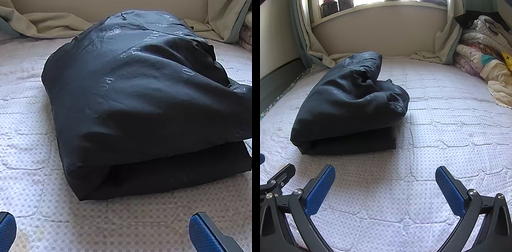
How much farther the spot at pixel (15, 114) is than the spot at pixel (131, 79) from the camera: 6 inches.
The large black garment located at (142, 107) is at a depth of 7 inches.
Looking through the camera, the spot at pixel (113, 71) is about 8 inches away.
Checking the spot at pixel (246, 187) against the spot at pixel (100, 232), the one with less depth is the spot at pixel (100, 232).
